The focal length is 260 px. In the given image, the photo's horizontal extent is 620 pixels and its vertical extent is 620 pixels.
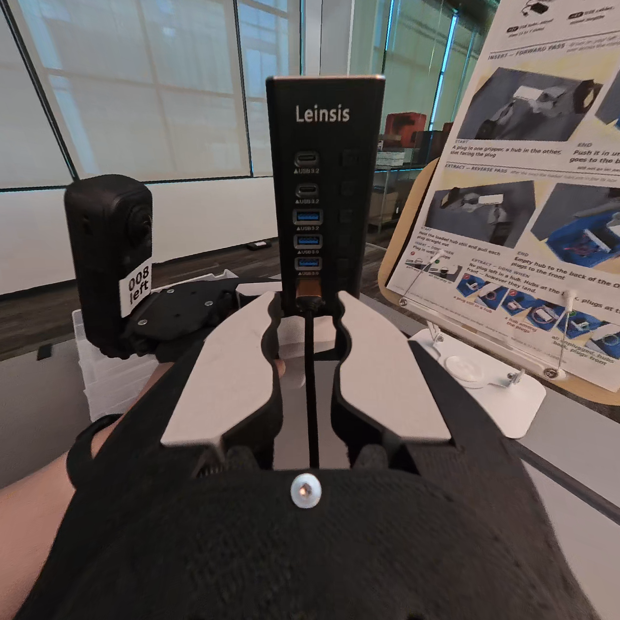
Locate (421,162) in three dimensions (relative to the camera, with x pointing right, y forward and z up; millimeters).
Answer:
(1545, 3612, 2047)

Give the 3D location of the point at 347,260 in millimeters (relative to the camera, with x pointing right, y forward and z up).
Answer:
(22, 149, 28)

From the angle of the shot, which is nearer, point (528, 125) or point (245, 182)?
point (528, 125)

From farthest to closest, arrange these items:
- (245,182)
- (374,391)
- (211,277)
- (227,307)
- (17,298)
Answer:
(245,182) > (17,298) > (211,277) > (227,307) > (374,391)

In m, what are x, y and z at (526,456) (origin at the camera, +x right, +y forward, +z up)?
(0.292, 0.351, -0.198)

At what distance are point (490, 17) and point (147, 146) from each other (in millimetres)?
5776

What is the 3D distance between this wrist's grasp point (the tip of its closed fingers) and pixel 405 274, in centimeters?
32.0

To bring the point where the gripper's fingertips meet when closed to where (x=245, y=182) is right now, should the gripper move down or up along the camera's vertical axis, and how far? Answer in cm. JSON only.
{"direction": "up", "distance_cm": 138.7}

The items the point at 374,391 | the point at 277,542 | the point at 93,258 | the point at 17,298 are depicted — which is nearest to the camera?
the point at 277,542

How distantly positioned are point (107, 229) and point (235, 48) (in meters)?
3.284

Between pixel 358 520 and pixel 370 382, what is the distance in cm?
3.7

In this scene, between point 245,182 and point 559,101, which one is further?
point 245,182

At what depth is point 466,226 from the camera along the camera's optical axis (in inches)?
14.23

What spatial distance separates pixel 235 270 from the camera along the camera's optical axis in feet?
8.554

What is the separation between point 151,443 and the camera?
6.2 cm

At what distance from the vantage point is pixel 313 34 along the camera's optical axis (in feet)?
8.711

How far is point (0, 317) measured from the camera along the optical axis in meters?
1.834

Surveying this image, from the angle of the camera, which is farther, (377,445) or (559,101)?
(559,101)

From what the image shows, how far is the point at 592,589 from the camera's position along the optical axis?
24.6 centimetres

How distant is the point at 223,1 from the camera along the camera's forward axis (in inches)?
86.02

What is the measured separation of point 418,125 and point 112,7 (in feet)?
10.552

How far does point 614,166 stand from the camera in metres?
0.262

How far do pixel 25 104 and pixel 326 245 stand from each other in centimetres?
283.1

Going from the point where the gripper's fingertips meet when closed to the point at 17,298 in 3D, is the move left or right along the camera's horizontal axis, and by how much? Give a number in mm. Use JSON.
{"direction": "left", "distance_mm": 2290}

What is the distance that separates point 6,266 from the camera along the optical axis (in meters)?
1.941

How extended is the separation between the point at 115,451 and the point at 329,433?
35.1 centimetres

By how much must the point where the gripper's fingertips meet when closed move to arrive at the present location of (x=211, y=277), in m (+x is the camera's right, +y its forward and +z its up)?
(-0.234, 0.474, 0.070)
